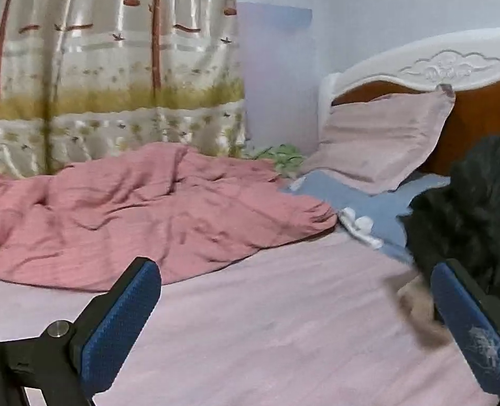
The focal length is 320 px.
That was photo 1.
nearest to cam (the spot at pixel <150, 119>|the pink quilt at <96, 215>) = pink quilt at <96, 215>
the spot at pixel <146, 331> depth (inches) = 16.9
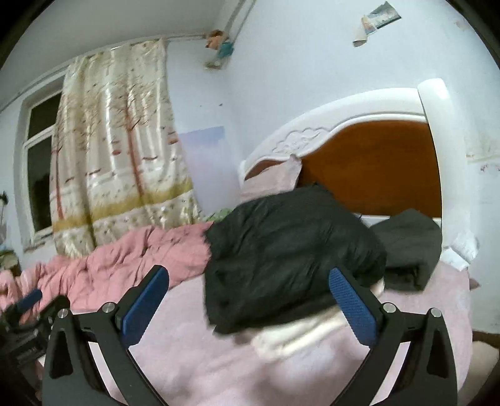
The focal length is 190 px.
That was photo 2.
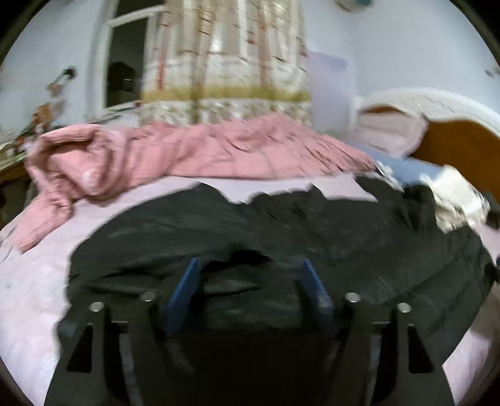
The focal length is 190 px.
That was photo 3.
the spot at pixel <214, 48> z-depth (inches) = 35.8
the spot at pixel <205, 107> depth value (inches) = 42.8
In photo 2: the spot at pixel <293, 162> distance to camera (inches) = 33.5
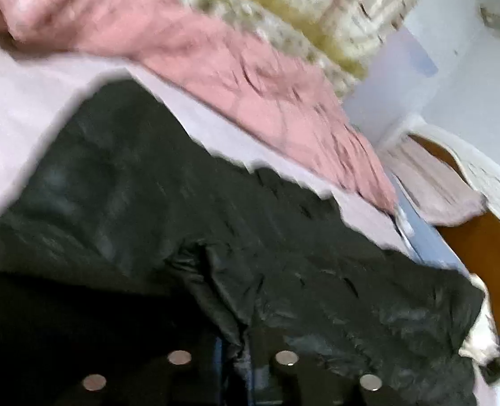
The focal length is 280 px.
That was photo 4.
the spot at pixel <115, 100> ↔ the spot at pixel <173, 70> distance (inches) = 15.7
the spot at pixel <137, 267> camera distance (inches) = 5.7
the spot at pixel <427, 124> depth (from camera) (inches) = 51.2
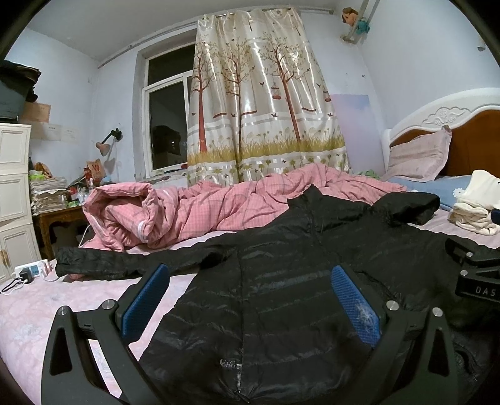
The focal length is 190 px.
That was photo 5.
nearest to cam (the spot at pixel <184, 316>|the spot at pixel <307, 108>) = spot at pixel <184, 316>
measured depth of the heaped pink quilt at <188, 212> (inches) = 27.2
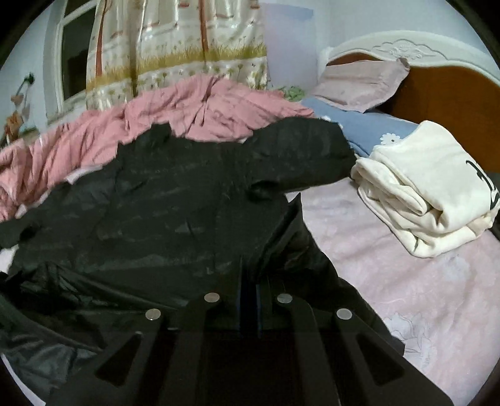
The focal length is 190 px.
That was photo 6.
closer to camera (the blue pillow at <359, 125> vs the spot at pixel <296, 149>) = spot at pixel <296, 149>
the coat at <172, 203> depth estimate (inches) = 9.3
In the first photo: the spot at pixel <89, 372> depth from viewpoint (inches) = 2.6
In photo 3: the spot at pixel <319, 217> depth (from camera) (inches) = 13.0
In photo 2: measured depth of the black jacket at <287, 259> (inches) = 9.5
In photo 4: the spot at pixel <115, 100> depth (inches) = 6.5
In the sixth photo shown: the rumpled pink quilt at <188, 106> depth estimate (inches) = 22.0
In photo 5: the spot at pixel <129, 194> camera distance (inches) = 20.9
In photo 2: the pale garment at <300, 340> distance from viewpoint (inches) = 9.8
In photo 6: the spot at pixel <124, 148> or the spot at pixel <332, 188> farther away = spot at pixel <124, 148>
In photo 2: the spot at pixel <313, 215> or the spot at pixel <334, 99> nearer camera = spot at pixel <313, 215>
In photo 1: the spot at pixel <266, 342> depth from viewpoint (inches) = 15.7
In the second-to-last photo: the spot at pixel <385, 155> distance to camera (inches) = 49.2
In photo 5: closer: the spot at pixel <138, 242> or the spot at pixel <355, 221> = spot at pixel <355, 221>
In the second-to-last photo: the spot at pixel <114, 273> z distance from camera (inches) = 13.8
